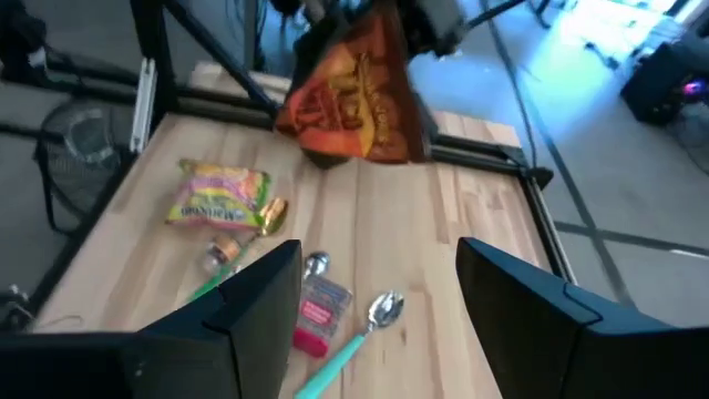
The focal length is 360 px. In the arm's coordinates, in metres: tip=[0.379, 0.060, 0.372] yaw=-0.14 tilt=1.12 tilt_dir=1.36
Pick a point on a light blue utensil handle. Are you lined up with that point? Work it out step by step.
Light blue utensil handle: pixel (321, 380)
Going straight down, the gripper lands: below the picture
Gap right in the picture ≈ 0.008 m
Gap up in the picture ≈ 0.073 m
Picture right, in the arm's axes = (cos(yaw), sin(yaw)) = (cos(-0.14), sin(-0.14)) = (0.990, -0.140)
Picture up, in the arm's axes = (-sin(yaw), cos(yaw)) = (0.140, 0.990)
Move = gap right × picture right + gap up × picture up = 0.008 × (0.990, -0.140) + 0.073 × (0.140, 0.990) = (0.018, 0.071) m
Goal = tip + move = (0.379, 0.060) + (0.018, 0.071) = (0.397, 0.131) m
Length of the move = √(0.018² + 0.071²) = 0.073 m
Lined up (within 0.02 m)? 0.073 ≥ 0.02, so no
